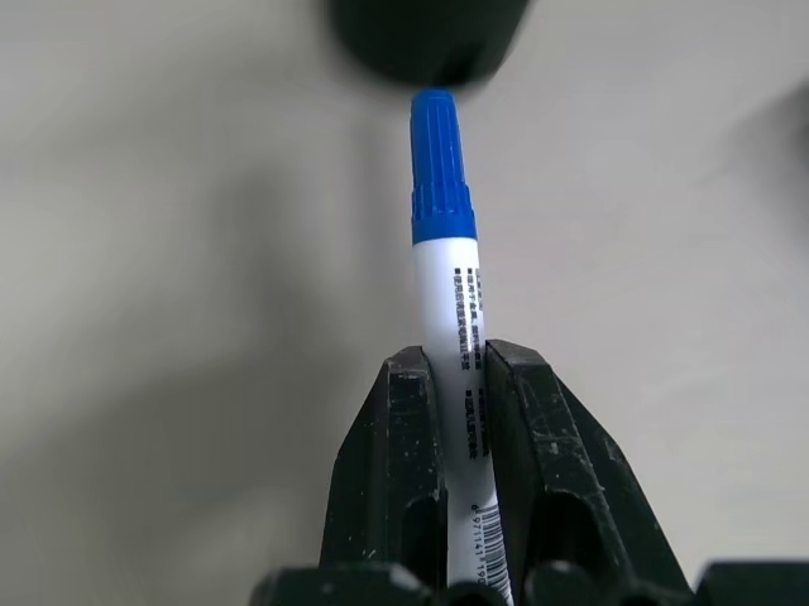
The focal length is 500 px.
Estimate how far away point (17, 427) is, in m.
0.122
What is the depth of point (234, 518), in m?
0.116
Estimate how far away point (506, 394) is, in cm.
8.1
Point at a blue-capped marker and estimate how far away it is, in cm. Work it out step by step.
Pixel: (445, 234)
Edges: (425, 351), (484, 345)
Size in the image = √((484 - 425)² + (351 - 345)²) = 59 px
True size ≈ 1.1 cm
Depth = focal length · true size / size in the image = 500 · 1.1 / 59 = 9.3 cm
